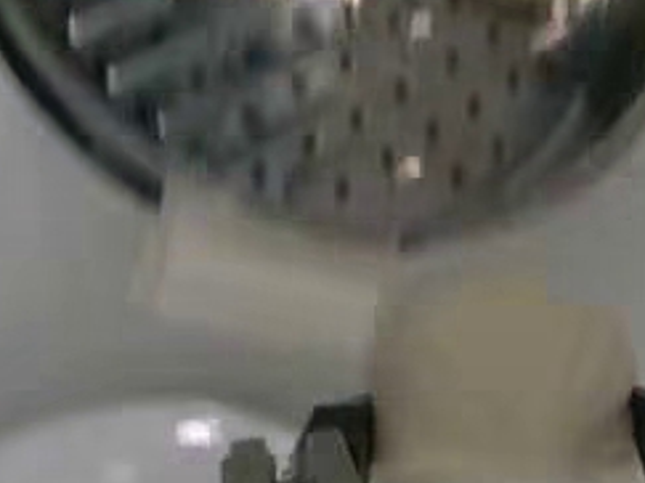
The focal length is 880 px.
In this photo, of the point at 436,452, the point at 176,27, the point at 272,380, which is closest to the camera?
the point at 436,452

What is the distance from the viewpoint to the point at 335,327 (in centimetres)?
32.0

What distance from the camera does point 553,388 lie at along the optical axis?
0.716 feet

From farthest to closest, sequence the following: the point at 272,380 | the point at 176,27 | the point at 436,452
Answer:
the point at 272,380, the point at 176,27, the point at 436,452

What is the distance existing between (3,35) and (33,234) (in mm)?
177

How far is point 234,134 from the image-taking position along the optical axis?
0.364m

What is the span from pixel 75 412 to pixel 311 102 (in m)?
0.207

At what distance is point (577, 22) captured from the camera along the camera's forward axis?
0.388 meters

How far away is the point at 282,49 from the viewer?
14.62 inches

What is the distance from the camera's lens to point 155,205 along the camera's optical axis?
1.107 feet

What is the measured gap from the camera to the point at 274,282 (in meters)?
0.313

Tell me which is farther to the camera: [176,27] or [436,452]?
[176,27]

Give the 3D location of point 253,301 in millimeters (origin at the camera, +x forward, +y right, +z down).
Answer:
(314, -23, 21)

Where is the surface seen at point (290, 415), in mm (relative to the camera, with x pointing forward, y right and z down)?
(503, -16, 97)

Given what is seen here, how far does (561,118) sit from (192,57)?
6.50 inches

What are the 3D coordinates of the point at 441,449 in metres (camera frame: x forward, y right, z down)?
(0.216, 0.030, 0.051)

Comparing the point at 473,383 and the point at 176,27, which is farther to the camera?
the point at 176,27

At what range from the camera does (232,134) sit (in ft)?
1.194

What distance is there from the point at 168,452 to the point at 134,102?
20.6cm

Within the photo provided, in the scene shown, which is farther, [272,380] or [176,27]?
[272,380]

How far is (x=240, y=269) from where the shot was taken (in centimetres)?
31.0

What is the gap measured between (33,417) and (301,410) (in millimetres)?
138

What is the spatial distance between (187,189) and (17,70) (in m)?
0.079
